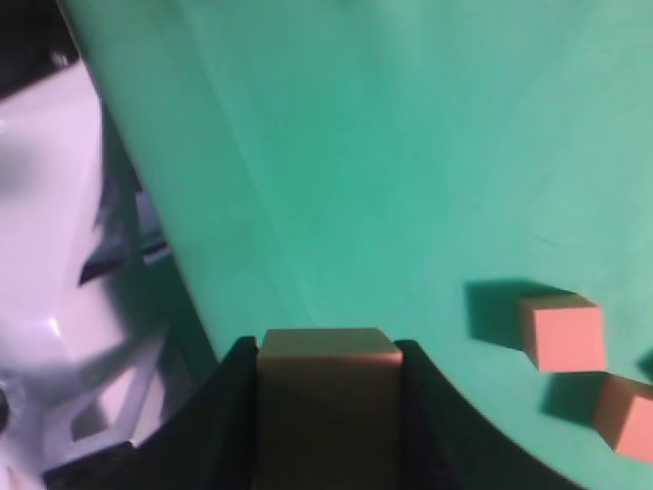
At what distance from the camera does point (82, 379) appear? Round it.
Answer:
about 12 inches
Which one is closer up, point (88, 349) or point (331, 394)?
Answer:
point (331, 394)
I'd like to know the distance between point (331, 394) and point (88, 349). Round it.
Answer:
about 9 inches
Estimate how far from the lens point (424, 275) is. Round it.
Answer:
about 10 inches
